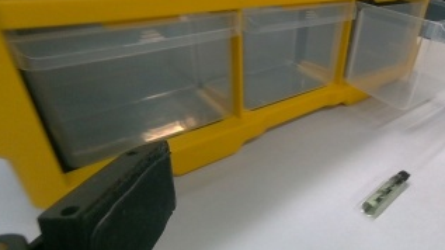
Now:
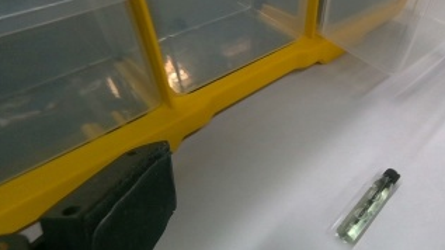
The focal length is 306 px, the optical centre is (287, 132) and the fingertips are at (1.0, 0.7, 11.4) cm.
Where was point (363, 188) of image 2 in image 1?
[381, 182]
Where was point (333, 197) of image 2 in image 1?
[358, 188]
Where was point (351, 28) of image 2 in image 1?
[370, 76]
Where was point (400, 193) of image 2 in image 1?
[412, 189]
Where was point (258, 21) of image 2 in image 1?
[298, 72]
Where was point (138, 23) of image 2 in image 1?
[231, 55]
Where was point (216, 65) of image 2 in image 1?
[269, 95]
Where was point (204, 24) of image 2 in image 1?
[258, 71]
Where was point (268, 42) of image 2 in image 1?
[306, 85]
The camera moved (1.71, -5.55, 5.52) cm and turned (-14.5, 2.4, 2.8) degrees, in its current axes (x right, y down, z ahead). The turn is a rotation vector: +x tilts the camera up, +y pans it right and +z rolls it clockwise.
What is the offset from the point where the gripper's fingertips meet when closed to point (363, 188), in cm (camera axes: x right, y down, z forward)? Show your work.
Same point in image 1: (381, 182)
Lens distortion: small
Corrected for the turn = (381, 182) rotated by (14.5, -2.4, -2.8) degrees = (367, 100)
Parallax in y = 100 − 188 = -88 px
Pixels from centre = 100 − 132 = -32 px
Depth = (focal length × move down − pixels from centre × move ahead) / parallax = (306 × (-5.55) − (-32) × 5.52) / (-88) = (-1698.3 − (-176.64)) / (-88) = -1521.66 / (-88) = 17.3 cm
Right of the camera = (x − centre x) × depth / focal length = (363 − 287) × 17.3 / 306 = 4.3 cm
Down from the camera = (y − centre y) × depth / focal length = (188 − 132) × 17.3 / 306 = 3.2 cm
Offset = (right, down, depth) − fingertips = (4.3, 3.2, 17.3) − (1.0, 0.7, 11.4) = (3.3, 2.5, 5.9) cm
If I closed now, would that point be between the fingertips? no
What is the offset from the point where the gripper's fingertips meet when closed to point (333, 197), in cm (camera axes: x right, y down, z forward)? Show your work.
Same point in image 1: (358, 188)
Lens distortion: small
Corrected for the turn = (358, 188) rotated by (14.5, -2.4, -2.8) degrees = (344, 107)
Parallax in y = 107 − 197 = -90 px
Pixels from centre = 107 − 132 = -25 px
Depth = (focal length × move down − pixels from centre × move ahead) / parallax = (306 × (-5.55) − (-25) × 5.52) / (-90) = (-1698.3 − (-138)) / (-90) = -1560.3 / (-90) = 17.3 cm
Right of the camera = (x − centre x) × depth / focal length = (333 − 287) × 17.3 / 306 = 2.6 cm
Down from the camera = (y − centre y) × depth / focal length = (197 − 132) × 17.3 / 306 = 3.7 cm
Offset = (right, down, depth) − fingertips = (2.6, 3.7, 17.3) − (1.0, 0.7, 11.4) = (1.6, 3.0, 5.9) cm
If I closed now, would that point be between the fingertips? no
